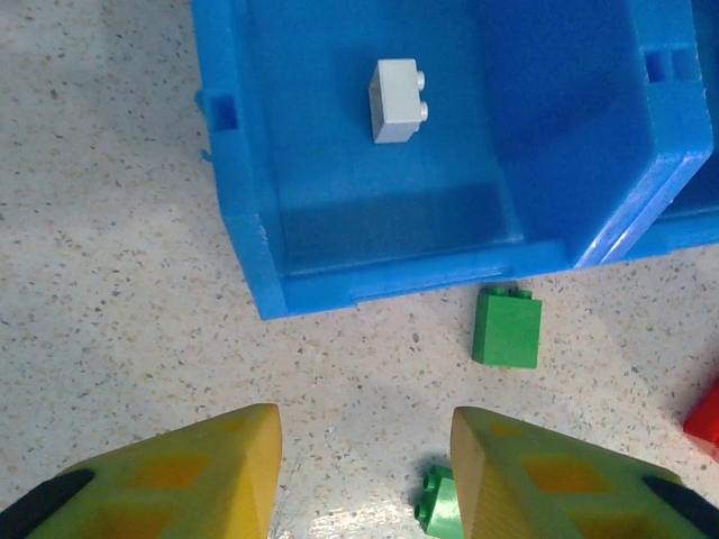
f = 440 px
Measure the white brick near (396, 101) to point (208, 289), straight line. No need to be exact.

roughly 14 centimetres

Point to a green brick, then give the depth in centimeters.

(506, 326), 24 centimetres

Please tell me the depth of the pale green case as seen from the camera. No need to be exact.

The camera can't see the pale green case from here.

